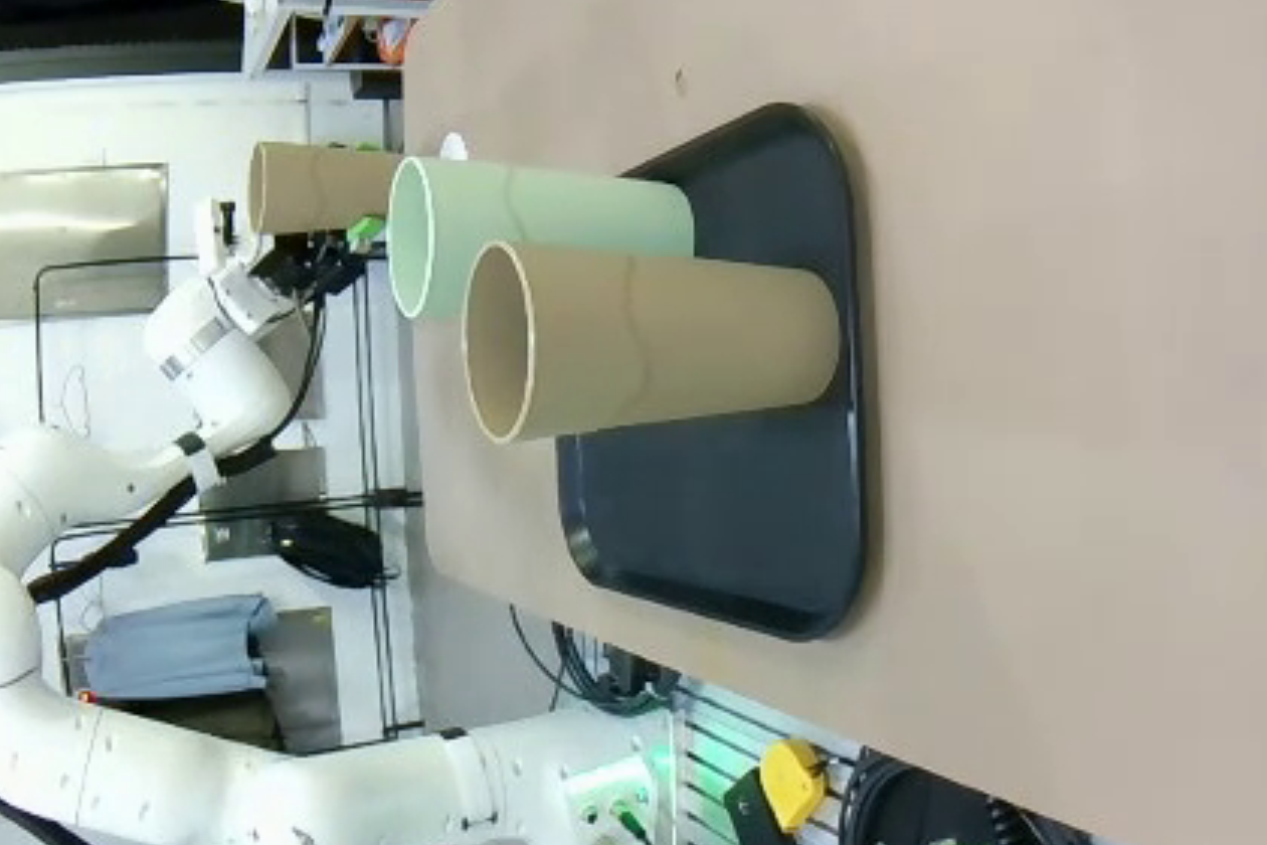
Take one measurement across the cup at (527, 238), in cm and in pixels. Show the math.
True span ~ 17.0 cm
Endpoints: (390, 238), (692, 238)
Apparent span = 692 - 390 = 302 px
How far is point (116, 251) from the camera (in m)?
3.843
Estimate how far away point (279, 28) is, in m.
3.148
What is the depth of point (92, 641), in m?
3.834
